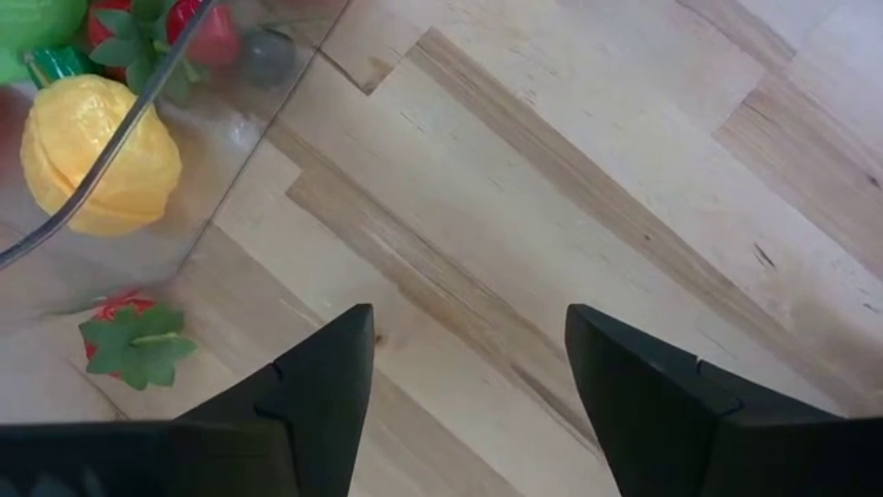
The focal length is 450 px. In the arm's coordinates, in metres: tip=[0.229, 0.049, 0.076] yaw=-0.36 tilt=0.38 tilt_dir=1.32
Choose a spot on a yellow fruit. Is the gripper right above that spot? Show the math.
Yellow fruit: at (80, 108)
Where the gripper would land: (473, 294)
Gap right in the picture ≈ -0.138 m
Gap up in the picture ≈ 0.068 m
Picture right, in the arm's axes = (cos(yaw), sin(yaw)) = (cos(-0.36), sin(-0.36)) = (0.936, -0.352)
Picture up, in the arm's axes = (-sin(yaw), cos(yaw)) = (0.352, 0.936)
Move = gap right · picture right + gap up · picture up = -0.138 · (0.936, -0.352) + 0.068 · (0.352, 0.936) = (-0.105, 0.112) m
Target = tip + move = (0.229, 0.049) + (-0.105, 0.112) = (0.124, 0.161) m
Length of the move = √((-0.105)² + 0.112²) = 0.154 m
Lined up (within 0.02 m)? 0.154 ≥ 0.02, so no
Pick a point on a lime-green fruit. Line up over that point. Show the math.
Lime-green fruit: at (42, 22)
Where the gripper would land: (473, 294)
Gap right in the picture ≈ -0.163 m
Gap up in the picture ≈ 0.104 m
Picture right, in the arm's axes = (cos(yaw), sin(yaw)) = (cos(-0.36), sin(-0.36)) = (0.936, -0.352)
Picture up, in the arm's axes = (-sin(yaw), cos(yaw)) = (0.352, 0.936)
Move = gap right · picture right + gap up · picture up = -0.163 · (0.936, -0.352) + 0.104 · (0.352, 0.936) = (-0.116, 0.155) m
Target = tip + move = (0.229, 0.049) + (-0.116, 0.155) = (0.113, 0.204) m
Length of the move = √((-0.116)² + 0.155²) = 0.194 m
Lined up already (within 0.02 m)? 0.194 ≥ 0.02, so no
